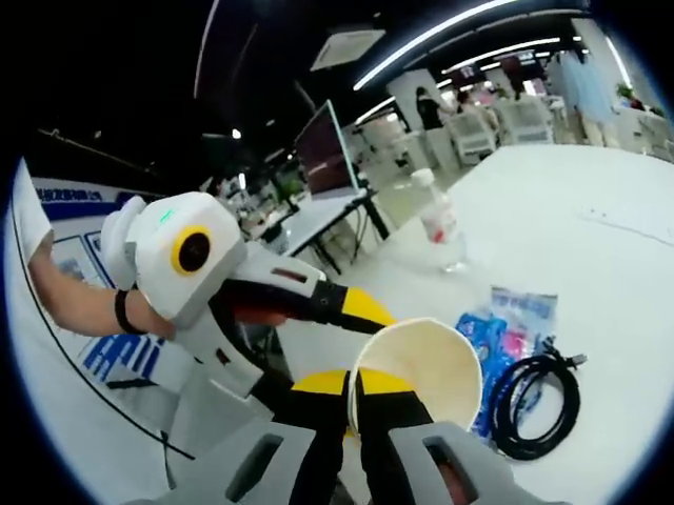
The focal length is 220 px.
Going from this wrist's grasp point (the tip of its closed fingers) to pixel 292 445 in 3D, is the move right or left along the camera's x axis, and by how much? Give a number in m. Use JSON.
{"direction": "left", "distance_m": 0.026}

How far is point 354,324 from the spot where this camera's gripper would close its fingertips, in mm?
20

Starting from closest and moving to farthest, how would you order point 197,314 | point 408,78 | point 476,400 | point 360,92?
point 476,400
point 197,314
point 408,78
point 360,92

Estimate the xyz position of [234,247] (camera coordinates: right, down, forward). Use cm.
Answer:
(-7.2, -1.0, 13.0)

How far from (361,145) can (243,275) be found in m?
5.046

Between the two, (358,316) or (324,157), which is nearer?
(358,316)

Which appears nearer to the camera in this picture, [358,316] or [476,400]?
[476,400]

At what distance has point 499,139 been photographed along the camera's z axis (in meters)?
1.939

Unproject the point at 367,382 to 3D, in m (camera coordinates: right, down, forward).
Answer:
(0.009, 0.050, 0.084)

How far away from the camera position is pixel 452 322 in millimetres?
274

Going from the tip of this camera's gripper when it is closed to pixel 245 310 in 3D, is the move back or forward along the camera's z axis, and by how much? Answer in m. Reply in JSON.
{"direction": "forward", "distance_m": 0.032}

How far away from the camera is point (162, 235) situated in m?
0.081

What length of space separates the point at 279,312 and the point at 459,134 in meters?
2.977

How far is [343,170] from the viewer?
1.600 ft

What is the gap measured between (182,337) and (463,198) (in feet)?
2.169

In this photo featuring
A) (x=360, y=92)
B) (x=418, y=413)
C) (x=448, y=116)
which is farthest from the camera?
(x=360, y=92)

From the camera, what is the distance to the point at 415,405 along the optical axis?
0.212 feet

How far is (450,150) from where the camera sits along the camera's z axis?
2.706 metres

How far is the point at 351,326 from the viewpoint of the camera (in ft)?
0.456

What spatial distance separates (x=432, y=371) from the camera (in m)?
0.102

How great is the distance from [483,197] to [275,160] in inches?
193.45

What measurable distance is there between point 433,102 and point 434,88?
5.077 ft

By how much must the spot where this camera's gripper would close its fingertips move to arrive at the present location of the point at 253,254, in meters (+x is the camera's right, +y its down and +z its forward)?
(-0.078, -0.062, 0.023)

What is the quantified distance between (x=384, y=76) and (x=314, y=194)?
190.28 inches

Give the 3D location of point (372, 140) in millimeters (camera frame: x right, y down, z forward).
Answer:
(565, -2664, 4303)

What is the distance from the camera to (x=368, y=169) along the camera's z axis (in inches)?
177.23
